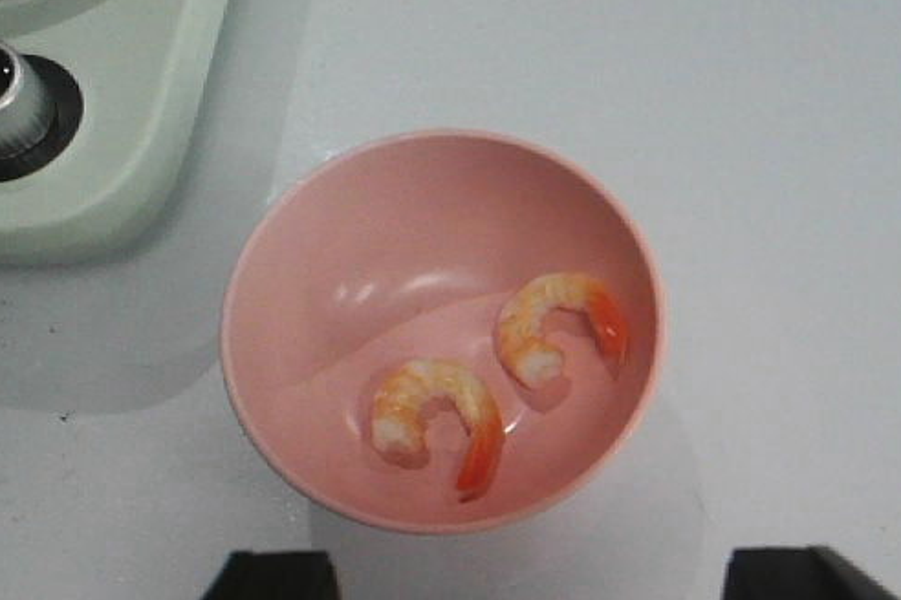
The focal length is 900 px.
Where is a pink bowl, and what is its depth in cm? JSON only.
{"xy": [389, 258], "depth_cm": 32.1}
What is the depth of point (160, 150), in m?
0.307
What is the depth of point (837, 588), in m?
0.103
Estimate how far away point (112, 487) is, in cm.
31.8
